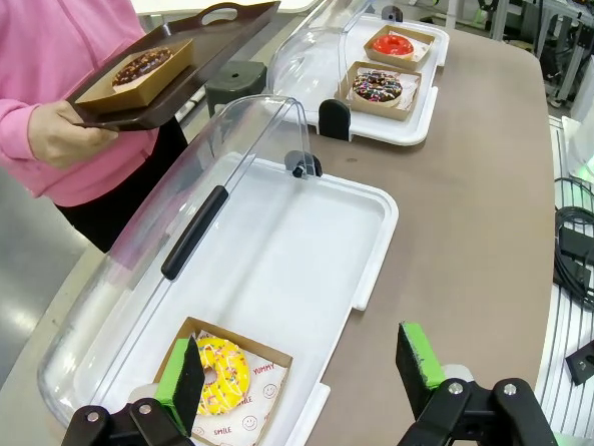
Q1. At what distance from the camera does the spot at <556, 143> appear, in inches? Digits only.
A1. 30.0

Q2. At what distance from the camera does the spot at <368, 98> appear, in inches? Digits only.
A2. 24.6

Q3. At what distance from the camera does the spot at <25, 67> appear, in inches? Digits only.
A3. 15.0

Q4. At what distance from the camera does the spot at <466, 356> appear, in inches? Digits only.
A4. 15.4

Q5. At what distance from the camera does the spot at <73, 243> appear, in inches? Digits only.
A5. 67.7

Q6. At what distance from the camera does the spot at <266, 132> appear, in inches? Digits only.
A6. 15.1

